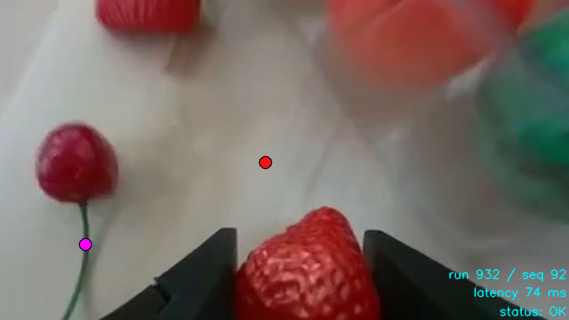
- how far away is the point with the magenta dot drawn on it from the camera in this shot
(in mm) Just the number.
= 135
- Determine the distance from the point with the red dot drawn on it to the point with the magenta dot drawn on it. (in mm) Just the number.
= 63
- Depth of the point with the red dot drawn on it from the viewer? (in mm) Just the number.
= 147
